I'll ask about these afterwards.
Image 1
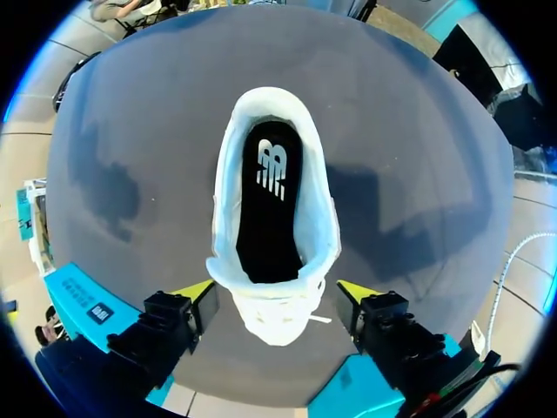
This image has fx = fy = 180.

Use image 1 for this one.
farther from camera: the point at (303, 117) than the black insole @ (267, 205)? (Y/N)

N

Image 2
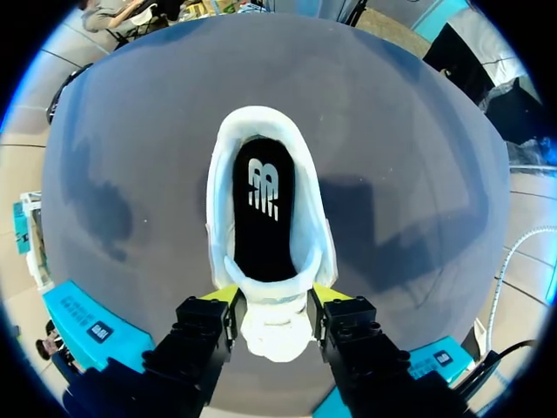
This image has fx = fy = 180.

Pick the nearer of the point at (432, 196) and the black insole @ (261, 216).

black insole @ (261, 216)

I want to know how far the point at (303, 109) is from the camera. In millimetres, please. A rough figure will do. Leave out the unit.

205

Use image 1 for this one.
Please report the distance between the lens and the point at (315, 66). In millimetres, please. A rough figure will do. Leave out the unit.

195

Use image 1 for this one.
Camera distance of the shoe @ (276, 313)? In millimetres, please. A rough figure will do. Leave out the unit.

159

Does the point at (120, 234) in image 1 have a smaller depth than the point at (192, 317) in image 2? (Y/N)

N

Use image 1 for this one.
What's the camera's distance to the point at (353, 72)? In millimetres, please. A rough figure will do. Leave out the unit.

193

